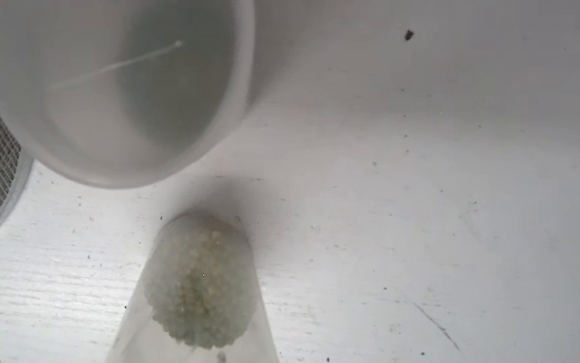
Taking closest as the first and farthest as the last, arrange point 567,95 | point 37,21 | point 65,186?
1. point 37,21
2. point 65,186
3. point 567,95

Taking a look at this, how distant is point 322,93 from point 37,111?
0.151 metres

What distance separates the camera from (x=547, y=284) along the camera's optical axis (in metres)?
0.252

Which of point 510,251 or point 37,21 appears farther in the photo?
point 510,251

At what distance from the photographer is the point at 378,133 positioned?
0.766 ft

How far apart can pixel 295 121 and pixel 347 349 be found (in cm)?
11.6

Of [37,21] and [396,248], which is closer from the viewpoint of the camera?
[37,21]

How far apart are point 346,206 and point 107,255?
0.418 ft

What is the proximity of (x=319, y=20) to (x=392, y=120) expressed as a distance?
0.056 meters

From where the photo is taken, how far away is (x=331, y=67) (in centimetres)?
22.7

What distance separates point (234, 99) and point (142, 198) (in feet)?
0.449

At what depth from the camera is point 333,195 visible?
0.770ft

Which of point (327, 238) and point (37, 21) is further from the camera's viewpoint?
point (327, 238)

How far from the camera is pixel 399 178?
237 mm

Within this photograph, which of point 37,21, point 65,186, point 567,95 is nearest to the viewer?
point 37,21

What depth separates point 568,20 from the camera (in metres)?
0.238

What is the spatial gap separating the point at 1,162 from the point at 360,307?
19.1 cm

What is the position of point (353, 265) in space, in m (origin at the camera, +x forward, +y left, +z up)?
(0.240, -0.030, -0.041)

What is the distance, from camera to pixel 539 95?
240 millimetres

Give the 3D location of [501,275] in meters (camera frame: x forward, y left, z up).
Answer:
(0.249, -0.100, -0.045)

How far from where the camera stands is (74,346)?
22.9cm

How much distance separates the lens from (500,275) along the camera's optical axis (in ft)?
0.817

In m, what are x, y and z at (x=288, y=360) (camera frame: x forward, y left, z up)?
(0.244, 0.001, -0.092)
